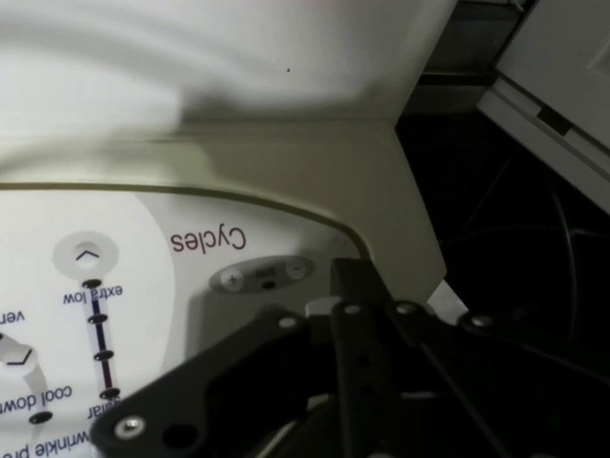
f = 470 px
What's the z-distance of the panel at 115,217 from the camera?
6.6 inches

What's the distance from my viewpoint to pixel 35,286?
5.8 inches

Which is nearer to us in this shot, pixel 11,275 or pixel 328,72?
pixel 11,275

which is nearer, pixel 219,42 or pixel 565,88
pixel 219,42

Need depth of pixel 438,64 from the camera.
55.6 inches

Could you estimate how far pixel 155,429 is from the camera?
3.2 inches

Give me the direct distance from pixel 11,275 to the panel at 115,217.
1.6 inches

